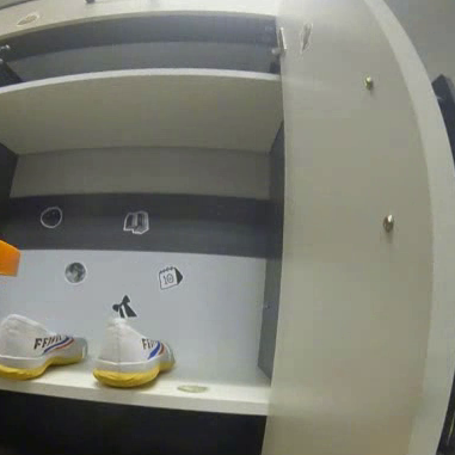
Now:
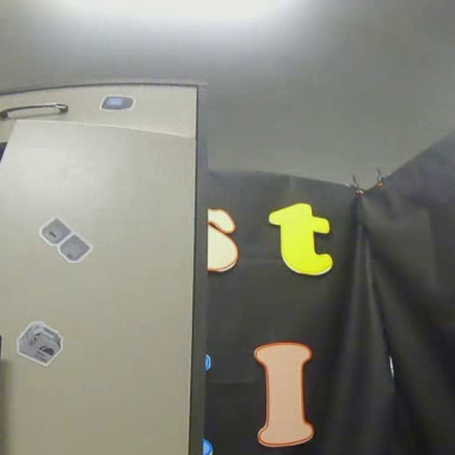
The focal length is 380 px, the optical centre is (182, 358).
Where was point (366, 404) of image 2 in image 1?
hidden
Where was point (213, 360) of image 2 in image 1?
hidden
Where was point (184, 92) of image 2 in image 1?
out of view
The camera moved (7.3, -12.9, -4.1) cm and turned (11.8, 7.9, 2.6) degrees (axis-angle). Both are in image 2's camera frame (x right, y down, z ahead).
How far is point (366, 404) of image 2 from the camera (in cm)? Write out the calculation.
In image 1: hidden, so can't triangulate
Depth ≈ 96.7 cm
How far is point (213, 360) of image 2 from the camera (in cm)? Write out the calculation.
In image 1: hidden, so can't triangulate
Depth ≈ 94.3 cm
